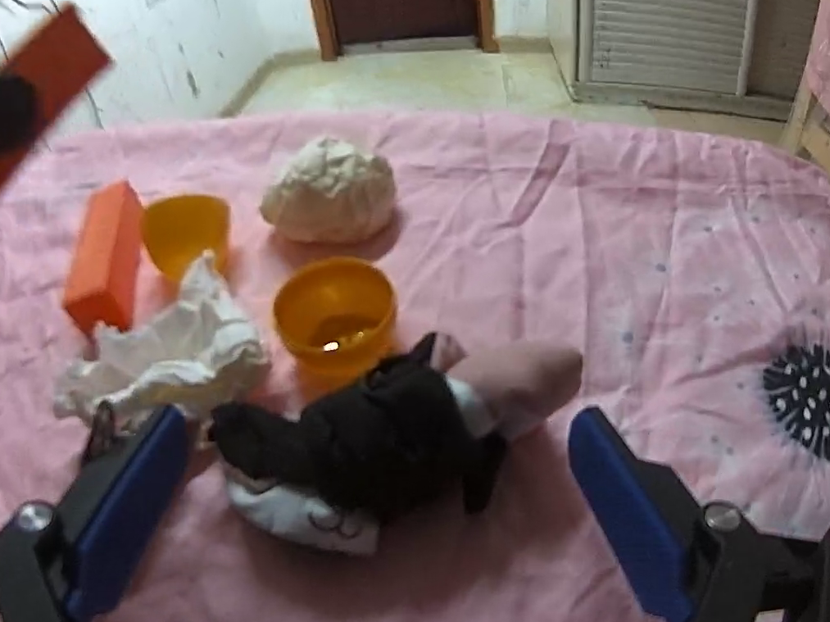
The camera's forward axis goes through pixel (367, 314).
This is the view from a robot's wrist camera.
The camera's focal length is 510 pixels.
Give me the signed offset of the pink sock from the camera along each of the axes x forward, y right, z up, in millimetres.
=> 117, 36, -24
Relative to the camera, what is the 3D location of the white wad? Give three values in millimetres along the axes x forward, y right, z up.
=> 200, -19, 33
